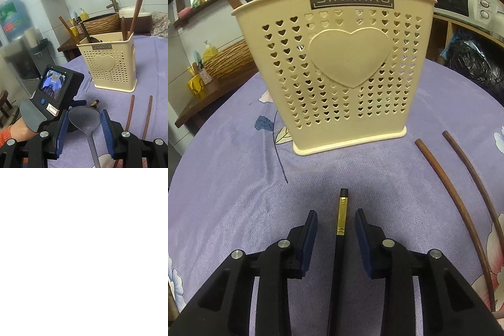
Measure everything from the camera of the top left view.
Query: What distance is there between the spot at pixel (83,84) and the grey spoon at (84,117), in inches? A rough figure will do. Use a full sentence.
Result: The actual distance between the spot at pixel (83,84) and the grey spoon at (84,117) is close to 12 in.
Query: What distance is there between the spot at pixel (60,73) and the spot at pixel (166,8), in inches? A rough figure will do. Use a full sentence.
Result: The actual distance between the spot at pixel (60,73) and the spot at pixel (166,8) is close to 50 in.
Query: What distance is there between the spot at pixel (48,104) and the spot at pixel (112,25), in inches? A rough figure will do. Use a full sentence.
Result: The actual distance between the spot at pixel (48,104) and the spot at pixel (112,25) is close to 32 in.
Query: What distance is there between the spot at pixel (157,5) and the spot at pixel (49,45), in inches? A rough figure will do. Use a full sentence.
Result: The actual distance between the spot at pixel (157,5) and the spot at pixel (49,45) is close to 47 in.
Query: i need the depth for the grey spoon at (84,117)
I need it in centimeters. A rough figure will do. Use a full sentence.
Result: The grey spoon at (84,117) has a depth from the camera of 12 cm.
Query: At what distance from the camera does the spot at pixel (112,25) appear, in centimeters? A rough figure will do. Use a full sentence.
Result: From the lens, the spot at pixel (112,25) is about 77 cm away.
